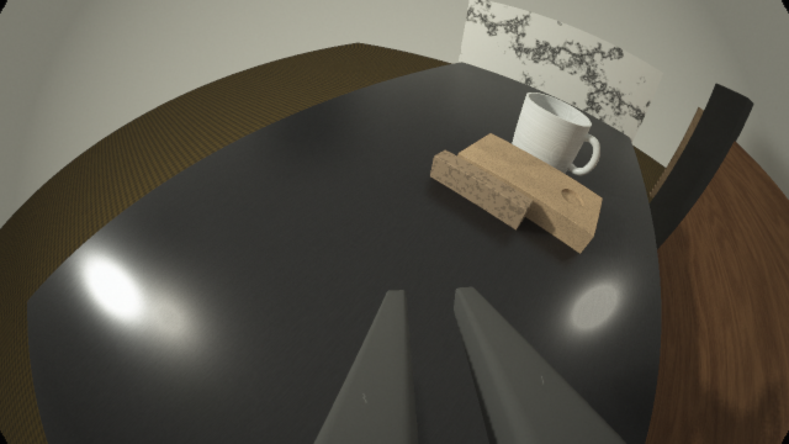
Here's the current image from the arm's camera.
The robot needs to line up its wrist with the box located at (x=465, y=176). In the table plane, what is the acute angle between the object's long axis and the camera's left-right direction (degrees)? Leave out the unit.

43

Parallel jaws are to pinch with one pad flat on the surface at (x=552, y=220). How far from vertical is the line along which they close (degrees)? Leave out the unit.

90

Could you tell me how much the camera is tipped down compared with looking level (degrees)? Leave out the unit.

46

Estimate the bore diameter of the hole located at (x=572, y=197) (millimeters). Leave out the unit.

29

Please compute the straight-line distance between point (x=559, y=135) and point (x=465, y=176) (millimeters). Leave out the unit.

135

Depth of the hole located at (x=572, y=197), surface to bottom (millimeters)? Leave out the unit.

5

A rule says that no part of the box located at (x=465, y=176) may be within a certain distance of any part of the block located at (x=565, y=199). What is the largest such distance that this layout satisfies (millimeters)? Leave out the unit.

7

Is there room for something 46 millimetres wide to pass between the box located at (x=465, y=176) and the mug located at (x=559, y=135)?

Yes

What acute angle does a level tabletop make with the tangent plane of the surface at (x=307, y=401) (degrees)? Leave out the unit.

0

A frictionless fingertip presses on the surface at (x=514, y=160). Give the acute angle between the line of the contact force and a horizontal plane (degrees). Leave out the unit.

90

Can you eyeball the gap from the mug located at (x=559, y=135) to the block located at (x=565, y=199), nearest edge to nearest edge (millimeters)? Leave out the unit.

6

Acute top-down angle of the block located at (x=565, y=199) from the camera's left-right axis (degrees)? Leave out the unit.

42

